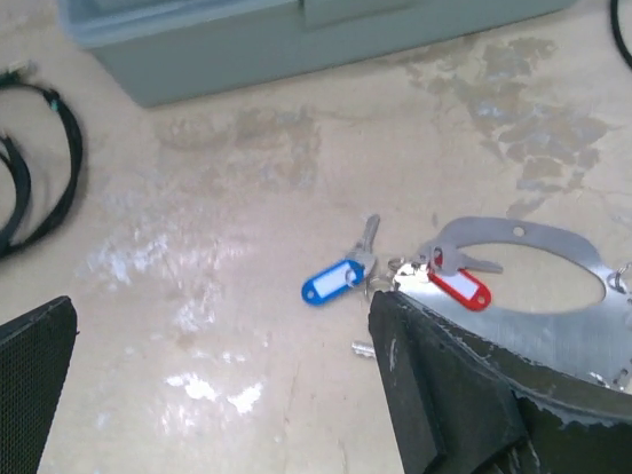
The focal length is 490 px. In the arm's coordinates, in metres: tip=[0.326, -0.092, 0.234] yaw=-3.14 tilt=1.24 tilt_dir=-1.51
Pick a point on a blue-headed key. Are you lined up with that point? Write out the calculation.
Blue-headed key: pixel (345, 274)
Spot straight below the gripper: (293, 369)
Gap right in the picture ≈ 0.040 m
Gap up in the picture ≈ 0.065 m
Picture right, in the arm's axes = (cos(yaw), sin(yaw)) = (cos(-3.14), sin(-3.14)) = (-1.000, -0.002)
Picture up, in the arm's axes = (-sin(yaw), cos(yaw)) = (0.002, -1.000)
Move = gap right × picture right + gap up × picture up = 0.040 × (-1.000, -0.002) + 0.065 × (0.002, -1.000) = (-0.040, -0.065) m
Goal = tip + move = (0.326, -0.092) + (-0.040, -0.065) = (0.286, -0.157) m
Distance to move = √((-0.040)² + (-0.065)²) = 0.076 m
Lined up (within 0.02 m)? 0.076 ≥ 0.02, so no
